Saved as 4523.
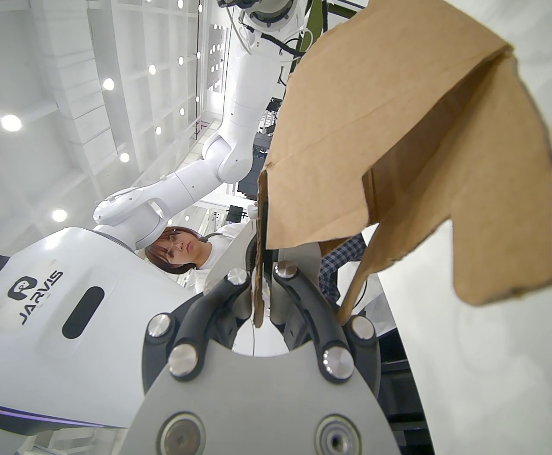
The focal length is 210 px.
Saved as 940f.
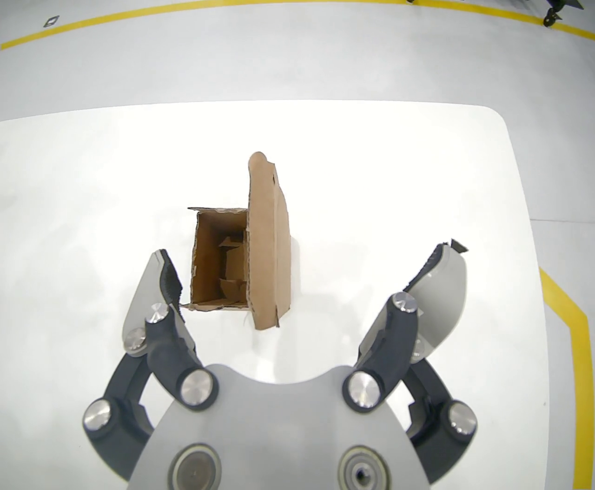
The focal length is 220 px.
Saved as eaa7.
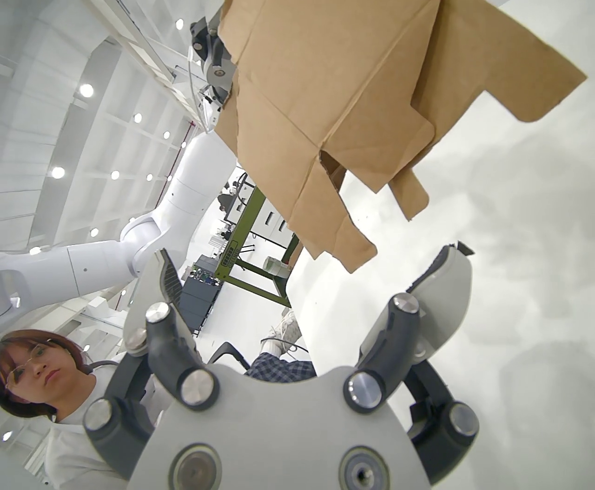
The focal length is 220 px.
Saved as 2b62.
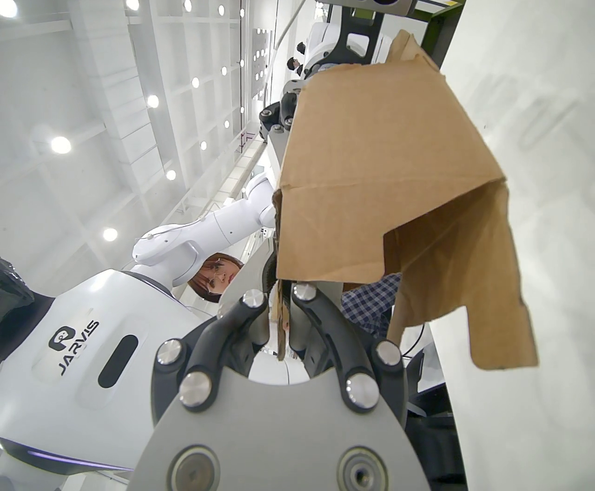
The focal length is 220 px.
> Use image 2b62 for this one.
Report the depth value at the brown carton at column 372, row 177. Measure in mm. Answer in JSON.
{"value_mm": 77}
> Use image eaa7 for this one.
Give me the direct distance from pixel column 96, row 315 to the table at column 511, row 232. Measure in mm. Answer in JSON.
{"value_mm": 6136}
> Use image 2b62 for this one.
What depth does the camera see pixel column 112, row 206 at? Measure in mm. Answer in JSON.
{"value_mm": 3982}
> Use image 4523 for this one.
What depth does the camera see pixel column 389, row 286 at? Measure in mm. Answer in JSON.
{"value_mm": 336}
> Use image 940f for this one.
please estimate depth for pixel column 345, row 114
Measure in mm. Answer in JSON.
{"value_mm": 305}
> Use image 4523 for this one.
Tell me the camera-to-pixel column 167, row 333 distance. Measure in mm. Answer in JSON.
{"value_mm": 65}
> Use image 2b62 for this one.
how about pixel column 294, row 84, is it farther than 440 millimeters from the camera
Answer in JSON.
{"value": false}
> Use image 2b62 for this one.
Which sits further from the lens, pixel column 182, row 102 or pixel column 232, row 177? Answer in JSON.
{"value": "pixel column 232, row 177"}
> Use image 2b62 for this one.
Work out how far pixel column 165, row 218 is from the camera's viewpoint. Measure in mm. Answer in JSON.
{"value_mm": 4899}
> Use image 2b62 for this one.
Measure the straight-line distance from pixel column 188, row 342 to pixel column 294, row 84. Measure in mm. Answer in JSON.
{"value_mm": 208}
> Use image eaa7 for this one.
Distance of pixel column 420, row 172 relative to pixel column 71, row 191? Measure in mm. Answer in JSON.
{"value_mm": 5551}
